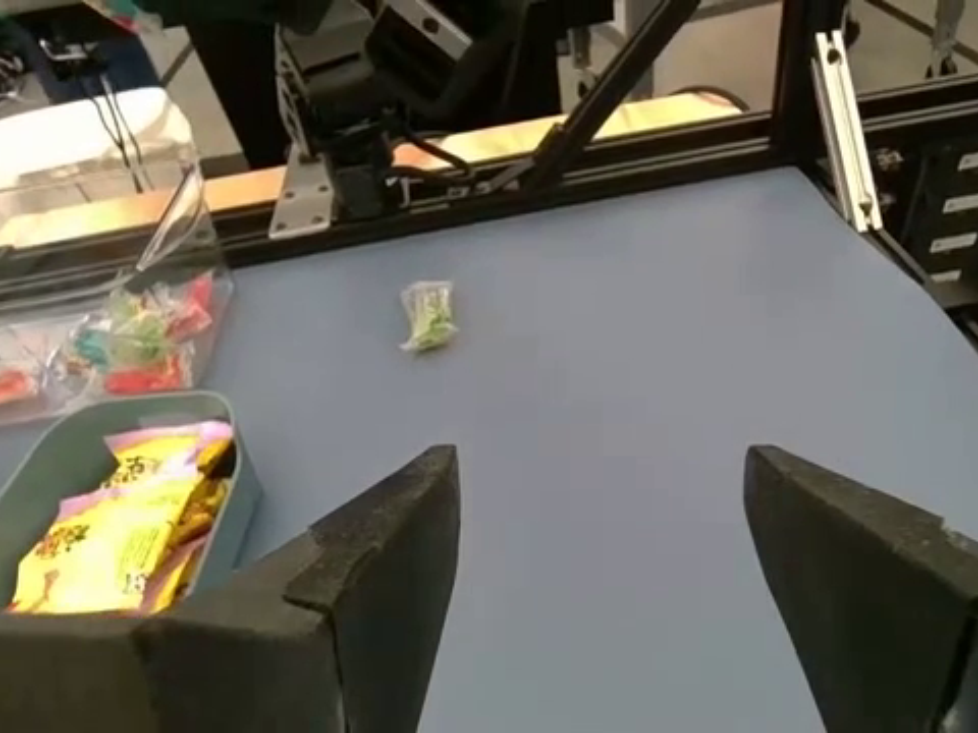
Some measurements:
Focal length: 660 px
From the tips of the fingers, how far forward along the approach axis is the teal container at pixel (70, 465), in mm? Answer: 211 mm
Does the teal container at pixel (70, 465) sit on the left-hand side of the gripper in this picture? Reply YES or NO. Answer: YES
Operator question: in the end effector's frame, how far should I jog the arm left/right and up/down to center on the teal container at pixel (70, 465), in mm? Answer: left: 261 mm, then down: 108 mm
